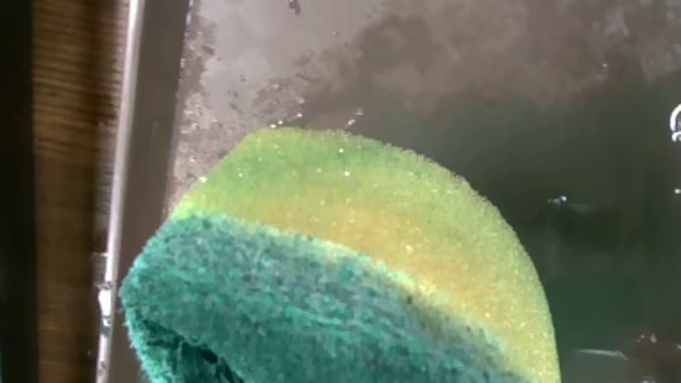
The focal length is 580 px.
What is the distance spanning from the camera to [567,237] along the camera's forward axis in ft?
0.671

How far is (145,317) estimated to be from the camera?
0.079 meters

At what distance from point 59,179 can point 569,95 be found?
0.170m

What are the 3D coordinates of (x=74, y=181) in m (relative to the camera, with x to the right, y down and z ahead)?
(-0.089, -0.003, 0.196)

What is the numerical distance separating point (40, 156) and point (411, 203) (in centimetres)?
15.6

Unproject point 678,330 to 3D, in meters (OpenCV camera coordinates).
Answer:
(0.132, 0.054, 0.219)

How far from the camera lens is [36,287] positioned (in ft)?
0.679

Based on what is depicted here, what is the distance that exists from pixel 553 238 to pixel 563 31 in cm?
7.1

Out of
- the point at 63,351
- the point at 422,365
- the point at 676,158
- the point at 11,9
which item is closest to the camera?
the point at 422,365

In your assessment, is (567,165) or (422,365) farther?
(567,165)

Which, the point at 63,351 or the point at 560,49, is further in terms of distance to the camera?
the point at 63,351

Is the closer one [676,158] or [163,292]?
[163,292]

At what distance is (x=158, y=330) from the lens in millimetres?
81

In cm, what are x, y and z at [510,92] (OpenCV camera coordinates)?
(5.5, -3.2, 18.7)

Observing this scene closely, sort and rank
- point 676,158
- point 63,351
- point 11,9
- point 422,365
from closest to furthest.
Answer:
point 422,365, point 11,9, point 676,158, point 63,351

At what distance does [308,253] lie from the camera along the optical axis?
7.0cm

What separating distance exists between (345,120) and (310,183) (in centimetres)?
11.3

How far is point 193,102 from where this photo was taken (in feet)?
0.614

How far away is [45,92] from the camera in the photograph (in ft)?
0.611

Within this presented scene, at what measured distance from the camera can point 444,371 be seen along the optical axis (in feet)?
0.223

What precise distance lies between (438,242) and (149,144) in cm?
13.3

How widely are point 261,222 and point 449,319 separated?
26 mm

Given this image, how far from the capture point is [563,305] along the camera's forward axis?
0.214 metres
